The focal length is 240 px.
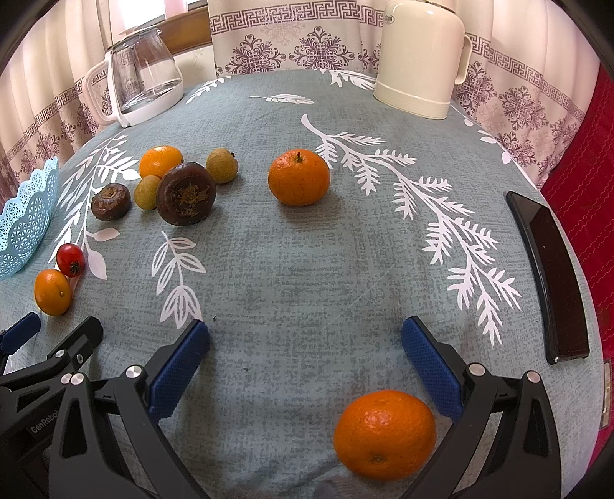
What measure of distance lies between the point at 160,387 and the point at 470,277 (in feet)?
0.54

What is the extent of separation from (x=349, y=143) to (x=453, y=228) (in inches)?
4.68

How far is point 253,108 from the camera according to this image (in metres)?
0.26

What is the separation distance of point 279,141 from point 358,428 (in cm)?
22.3

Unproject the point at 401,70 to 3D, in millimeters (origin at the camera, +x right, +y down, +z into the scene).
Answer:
(132, -249, 230)

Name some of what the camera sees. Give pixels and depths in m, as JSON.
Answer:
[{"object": "tangerine", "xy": [299, 177], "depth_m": 0.136}]

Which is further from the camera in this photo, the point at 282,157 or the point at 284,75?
the point at 284,75

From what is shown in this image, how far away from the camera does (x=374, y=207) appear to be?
152 mm

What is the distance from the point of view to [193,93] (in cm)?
35.1

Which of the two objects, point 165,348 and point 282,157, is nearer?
point 165,348

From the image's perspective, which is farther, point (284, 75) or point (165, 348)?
point (284, 75)

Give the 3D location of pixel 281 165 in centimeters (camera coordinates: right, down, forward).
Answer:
(-1.4, -5.3, 13.7)

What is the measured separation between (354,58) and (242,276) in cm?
52.7

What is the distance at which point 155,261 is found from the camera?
13.2 centimetres

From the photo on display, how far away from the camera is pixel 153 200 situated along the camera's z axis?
155 millimetres

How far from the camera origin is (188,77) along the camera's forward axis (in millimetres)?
447

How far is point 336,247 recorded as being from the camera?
13.4cm

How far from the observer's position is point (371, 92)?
319 millimetres
